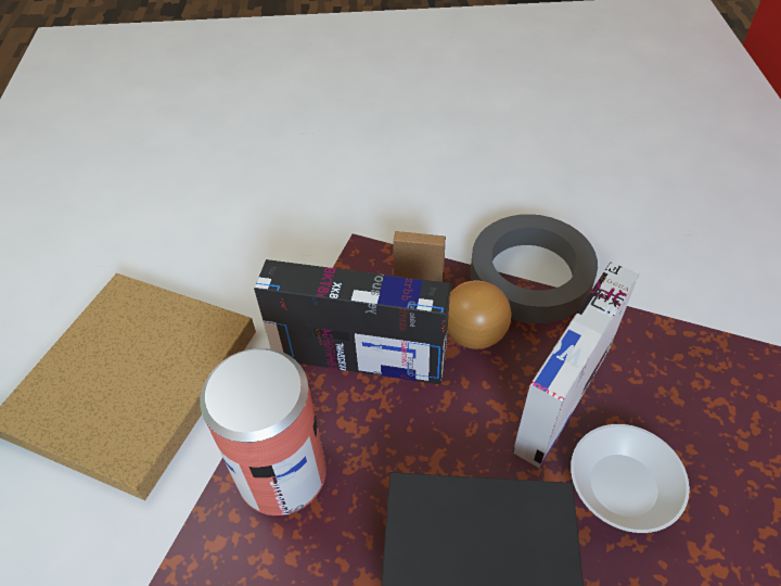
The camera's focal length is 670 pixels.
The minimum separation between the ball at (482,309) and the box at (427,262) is 29 millimetres.
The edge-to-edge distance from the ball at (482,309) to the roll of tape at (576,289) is 4 millimetres.
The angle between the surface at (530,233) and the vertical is 0°.
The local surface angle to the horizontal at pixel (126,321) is 0°.
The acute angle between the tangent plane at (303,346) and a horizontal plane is 90°.
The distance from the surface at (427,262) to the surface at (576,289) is 130 millimetres.
